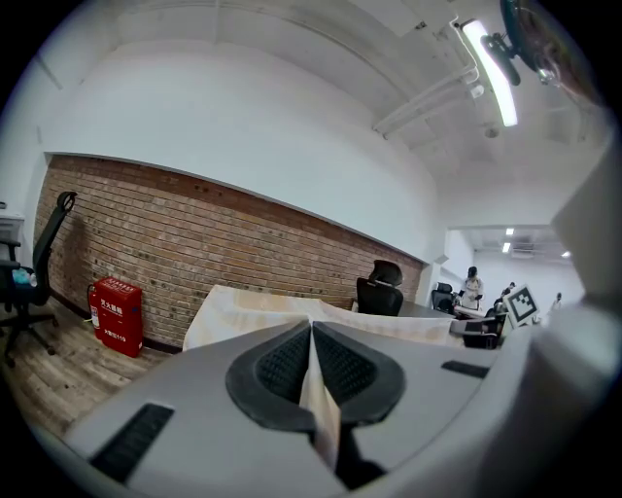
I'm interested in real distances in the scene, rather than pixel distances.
**The spot at (219, 171) from the spot at (400, 205), distance?**
1.99 m

**What's the camera depth reading for the spot at (345, 265)?**
1.50 m

**How far does the spot at (400, 205) lie from the point of view of this shot?**
1.70 m

**Say the depth of the spot at (219, 171).**
0.85 m

**If I'm looking through this camera, how far away is the spot at (288, 285)?**
1.24 m

**Measure how far the spot at (288, 285) and the spot at (436, 307) are from each other.**
2.62 m

**Does the spot at (339, 205) or the spot at (436, 307) sit farther from the camera?**
The spot at (436, 307)

**Let me know whether the spot at (313, 295) is farther from the camera than 0.95 m. True or false?**
True

